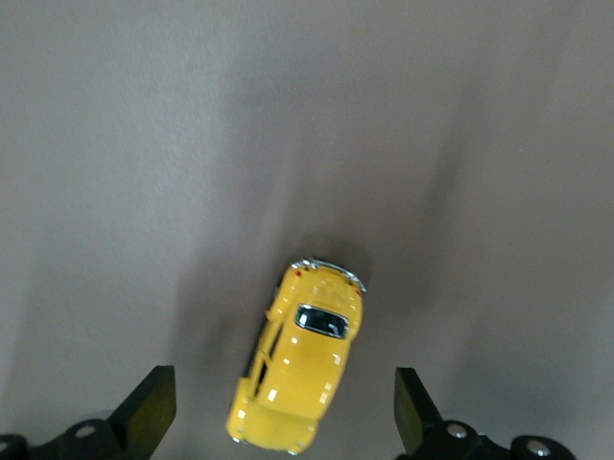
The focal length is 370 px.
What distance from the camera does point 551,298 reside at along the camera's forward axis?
0.719 feet

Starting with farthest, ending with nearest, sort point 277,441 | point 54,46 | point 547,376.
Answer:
point 547,376 > point 277,441 > point 54,46

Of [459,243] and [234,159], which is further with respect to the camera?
[459,243]

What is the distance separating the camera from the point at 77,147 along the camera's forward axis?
0.577ft

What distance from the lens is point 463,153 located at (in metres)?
0.197

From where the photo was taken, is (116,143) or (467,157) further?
(467,157)

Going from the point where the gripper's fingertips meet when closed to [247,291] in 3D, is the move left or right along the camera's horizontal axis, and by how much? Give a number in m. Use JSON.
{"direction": "left", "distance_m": 0.023}

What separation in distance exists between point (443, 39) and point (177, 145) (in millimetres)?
143

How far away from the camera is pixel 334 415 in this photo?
0.219 meters

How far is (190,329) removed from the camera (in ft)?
0.654

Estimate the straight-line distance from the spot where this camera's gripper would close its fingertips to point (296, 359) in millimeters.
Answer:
13

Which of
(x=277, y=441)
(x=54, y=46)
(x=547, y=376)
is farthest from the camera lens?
(x=547, y=376)

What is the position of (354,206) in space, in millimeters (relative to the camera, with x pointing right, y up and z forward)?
(23, 15, 196)

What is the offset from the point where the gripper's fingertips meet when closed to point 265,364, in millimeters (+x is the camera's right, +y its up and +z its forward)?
(-12, -4, 24)

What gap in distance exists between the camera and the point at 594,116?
201 mm

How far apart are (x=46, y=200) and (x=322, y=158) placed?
0.137 m

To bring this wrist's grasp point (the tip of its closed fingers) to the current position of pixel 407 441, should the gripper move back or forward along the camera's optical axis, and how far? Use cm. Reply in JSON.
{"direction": "back", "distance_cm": 3.4}

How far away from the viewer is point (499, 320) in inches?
8.58

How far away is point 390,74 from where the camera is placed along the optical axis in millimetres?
185

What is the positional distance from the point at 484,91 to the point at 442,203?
0.061 m

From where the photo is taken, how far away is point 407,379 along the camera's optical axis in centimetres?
13.8

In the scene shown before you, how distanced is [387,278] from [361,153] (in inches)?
2.73

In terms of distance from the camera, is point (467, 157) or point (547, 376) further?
point (547, 376)

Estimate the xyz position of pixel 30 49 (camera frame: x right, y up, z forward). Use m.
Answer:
(-0.126, 0.083, 0.166)

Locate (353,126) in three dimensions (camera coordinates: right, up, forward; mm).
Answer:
(22, 55, 188)

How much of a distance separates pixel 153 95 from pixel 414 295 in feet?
0.559

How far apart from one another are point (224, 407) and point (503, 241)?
18.4 centimetres
